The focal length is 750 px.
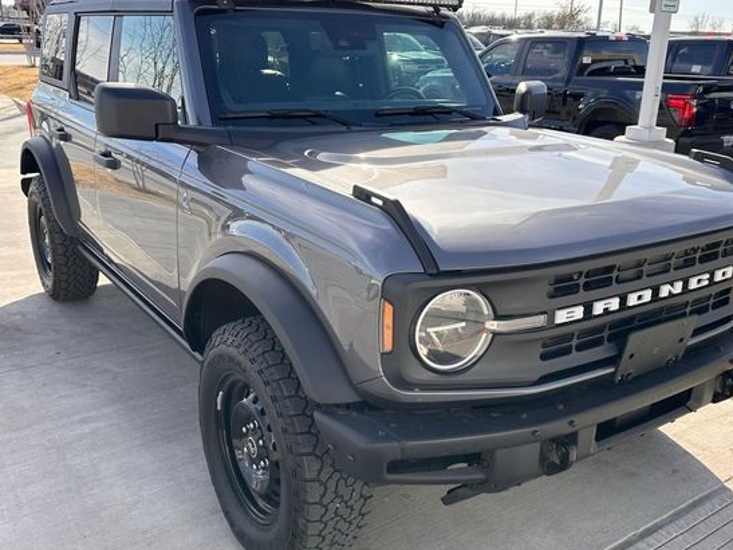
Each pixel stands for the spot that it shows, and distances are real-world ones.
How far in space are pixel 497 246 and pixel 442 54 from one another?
6.60 ft

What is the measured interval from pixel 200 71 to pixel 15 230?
4.52 m

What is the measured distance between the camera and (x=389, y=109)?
338 centimetres

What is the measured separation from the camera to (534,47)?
9.75 meters

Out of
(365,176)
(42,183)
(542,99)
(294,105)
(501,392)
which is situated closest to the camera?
(501,392)

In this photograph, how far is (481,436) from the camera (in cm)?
202

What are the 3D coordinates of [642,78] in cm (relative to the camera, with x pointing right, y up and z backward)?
(356, 253, -962)

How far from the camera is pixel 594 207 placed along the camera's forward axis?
7.46ft

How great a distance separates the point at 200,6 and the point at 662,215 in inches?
80.4

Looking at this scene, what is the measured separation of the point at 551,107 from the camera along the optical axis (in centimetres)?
949

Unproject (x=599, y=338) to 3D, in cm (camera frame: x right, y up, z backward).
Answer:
(70, -19, -225)

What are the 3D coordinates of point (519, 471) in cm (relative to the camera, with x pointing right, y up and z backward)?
(43, -55, -212)

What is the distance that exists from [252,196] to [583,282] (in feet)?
3.69

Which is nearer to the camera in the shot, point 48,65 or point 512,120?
point 512,120

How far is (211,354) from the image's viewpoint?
8.67 ft

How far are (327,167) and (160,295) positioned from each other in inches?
49.0

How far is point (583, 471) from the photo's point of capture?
10.4ft

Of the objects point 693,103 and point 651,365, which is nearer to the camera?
point 651,365

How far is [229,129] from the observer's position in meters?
2.97

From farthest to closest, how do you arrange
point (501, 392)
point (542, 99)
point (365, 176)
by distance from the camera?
point (542, 99) > point (365, 176) > point (501, 392)

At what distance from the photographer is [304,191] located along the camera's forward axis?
238cm

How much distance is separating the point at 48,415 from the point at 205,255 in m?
1.38

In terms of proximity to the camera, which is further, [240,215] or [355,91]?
[355,91]
